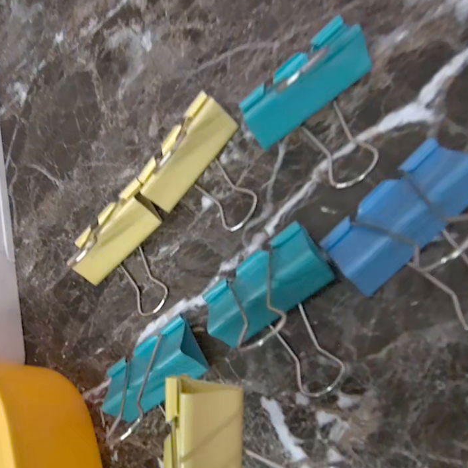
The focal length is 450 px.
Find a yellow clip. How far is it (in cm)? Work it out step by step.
Position in the image: (200, 138)
Endpoints: (166, 138), (205, 168)
Span in pixels = sqrt((205 - 166)^2 + (168 - 138)^2) = 49 px
Actual span ≈ 2.3 cm
Depth = focal length * actual span / span in pixels = 450 * 2.3 / 49 = 21.1 cm
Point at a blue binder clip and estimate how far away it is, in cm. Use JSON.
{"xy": [306, 85], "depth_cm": 17.7}
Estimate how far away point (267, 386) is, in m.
0.189
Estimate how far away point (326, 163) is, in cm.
18.7
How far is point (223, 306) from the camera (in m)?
0.187
